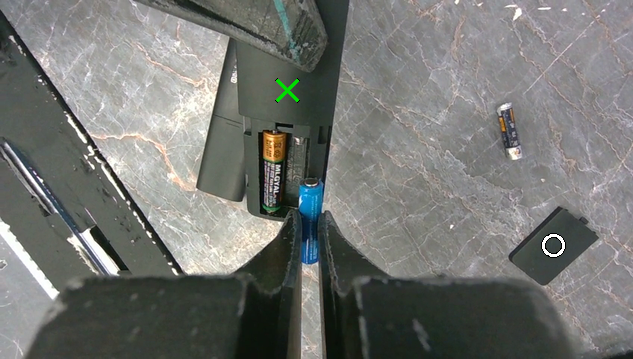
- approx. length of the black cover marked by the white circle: 6 cm.
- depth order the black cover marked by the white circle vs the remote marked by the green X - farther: The black cover.
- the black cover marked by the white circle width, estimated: 4 cm.
